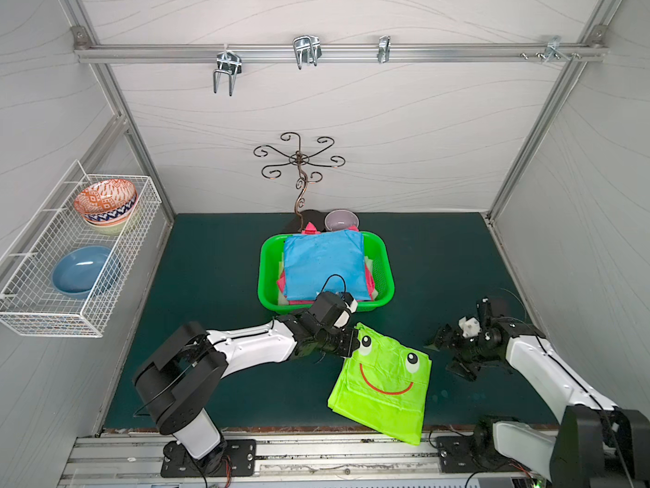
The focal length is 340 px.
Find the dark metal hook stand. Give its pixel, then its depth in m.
(272, 170), 0.873 m
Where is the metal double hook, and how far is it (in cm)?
(229, 62), 79.6 cm
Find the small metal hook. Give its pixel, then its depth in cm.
(384, 51), 79.3 cm
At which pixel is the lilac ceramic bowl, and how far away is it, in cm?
(334, 220), 115.7 cm
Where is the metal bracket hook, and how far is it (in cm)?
(552, 48), 77.8 cm
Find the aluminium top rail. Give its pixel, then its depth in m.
(549, 50), 0.784 m
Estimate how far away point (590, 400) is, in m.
0.456
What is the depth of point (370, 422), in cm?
78.8
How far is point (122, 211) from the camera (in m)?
0.692
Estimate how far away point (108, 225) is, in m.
0.691
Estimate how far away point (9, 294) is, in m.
0.580
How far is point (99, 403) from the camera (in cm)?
86.3
